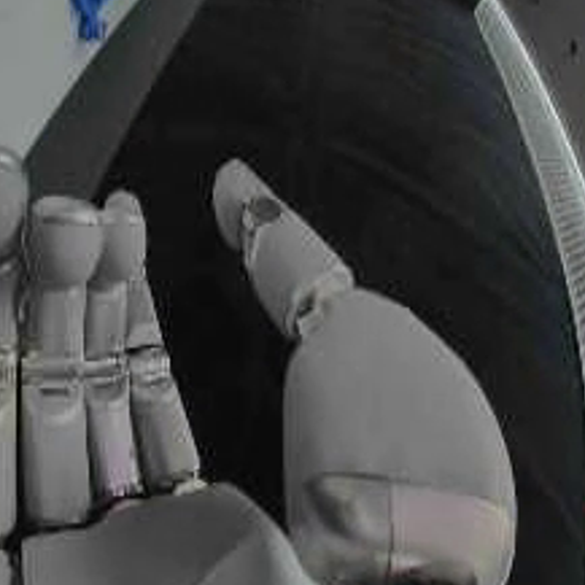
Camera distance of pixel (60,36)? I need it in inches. 8.7 in
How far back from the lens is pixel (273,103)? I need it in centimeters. 112.4 cm
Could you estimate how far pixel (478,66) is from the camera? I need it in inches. 80.2 in
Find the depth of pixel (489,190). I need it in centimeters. 152.9 cm
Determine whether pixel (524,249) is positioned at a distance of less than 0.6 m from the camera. nope
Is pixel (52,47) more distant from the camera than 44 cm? nope
